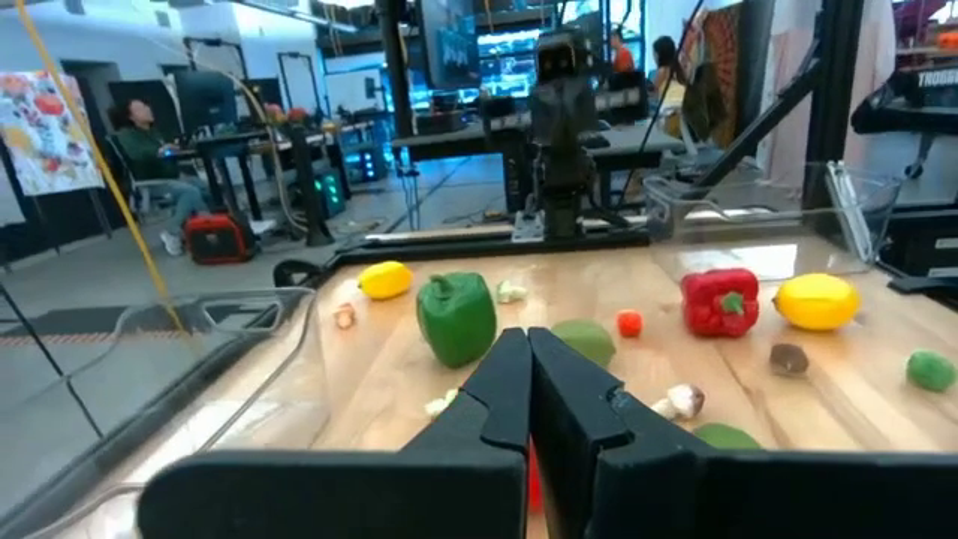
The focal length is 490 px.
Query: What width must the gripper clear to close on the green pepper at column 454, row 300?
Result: 70 millimetres
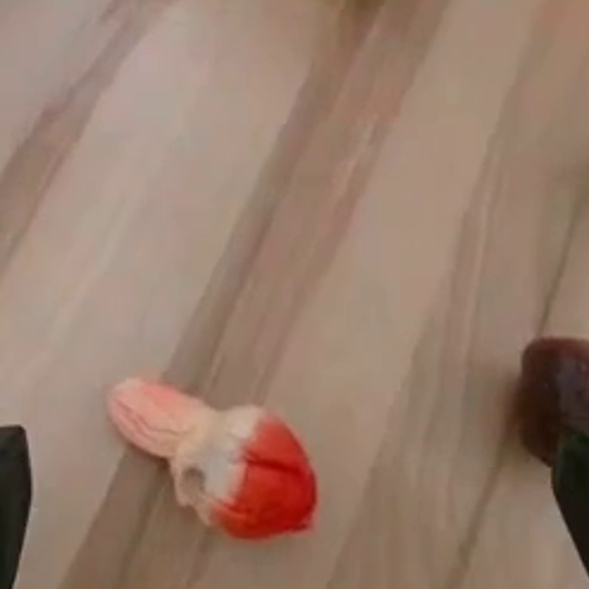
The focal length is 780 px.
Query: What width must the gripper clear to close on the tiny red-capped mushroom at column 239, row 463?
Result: 19 millimetres
